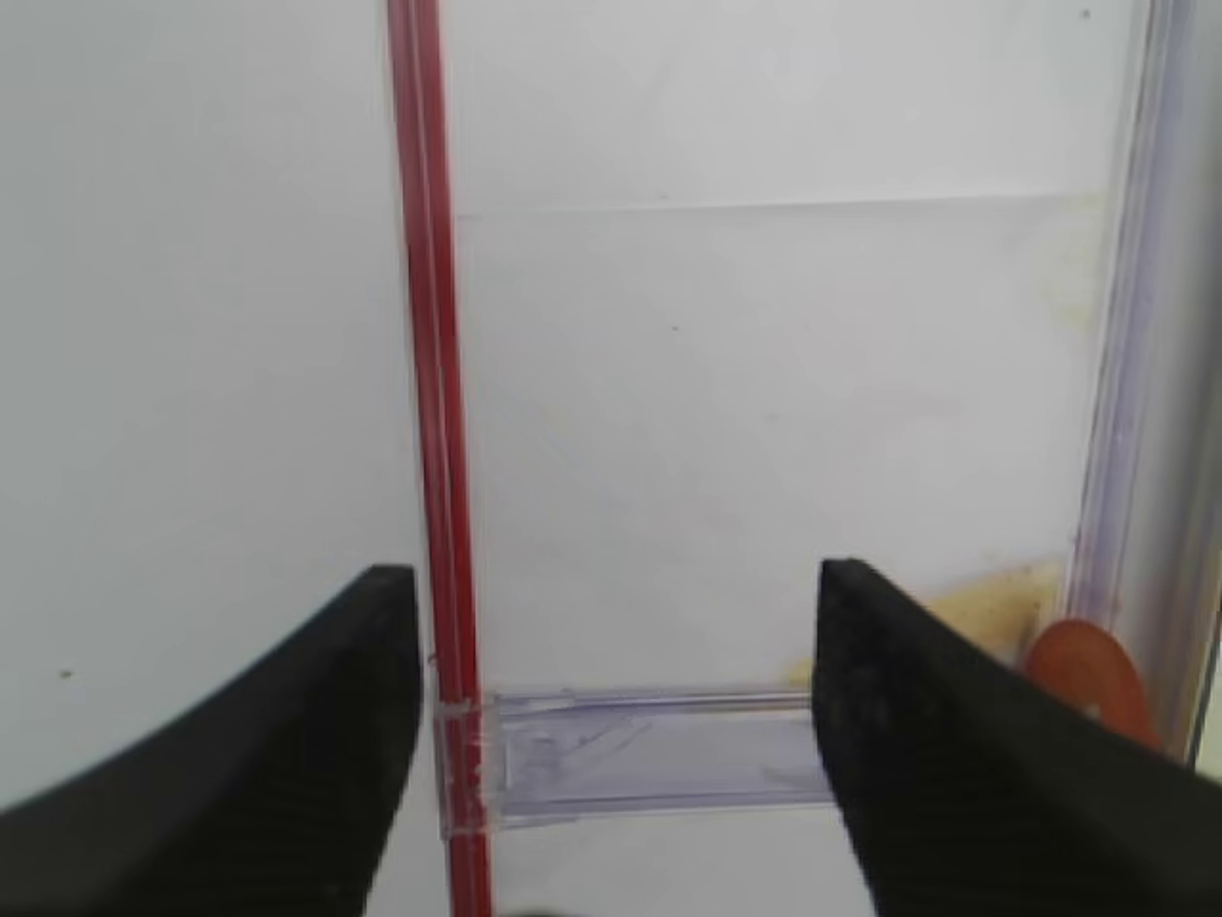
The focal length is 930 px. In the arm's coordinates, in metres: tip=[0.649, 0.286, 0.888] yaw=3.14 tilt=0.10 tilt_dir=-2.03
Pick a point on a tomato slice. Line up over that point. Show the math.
Tomato slice: pixel (1079, 663)
Where the gripper would land: (593, 401)
Gap right in the picture ~ 0.115 m
Gap up in the picture ~ -0.060 m
Picture right, in the arm's axes = (cos(yaw), sin(yaw)) = (cos(3.14), sin(3.14)) = (-1.000, 0.002)
Picture up, in the arm's axes = (-sin(yaw), cos(yaw)) = (-0.002, -1.000)
Move = gap right * picture right + gap up * picture up = 0.115 * (-1.000, 0.002) + (-0.060) * (-0.002, -1.000) = (-0.115, 0.060) m
New position = tip + move = (0.649, 0.286) + (-0.115, 0.060) = (0.534, 0.346) m
Length of the move = sqrt((-0.115)**2 + 0.060**2) = 0.130 m
Lined up to begin with (within 0.02 m)? 0.130 >= 0.02, so no
